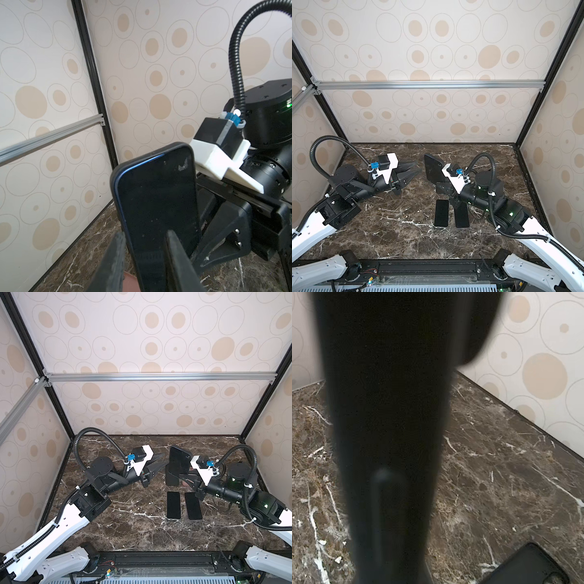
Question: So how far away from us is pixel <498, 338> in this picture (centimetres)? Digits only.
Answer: 73.0

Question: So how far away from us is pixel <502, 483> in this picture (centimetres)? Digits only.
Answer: 57.8

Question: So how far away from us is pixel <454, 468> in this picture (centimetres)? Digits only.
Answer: 58.4

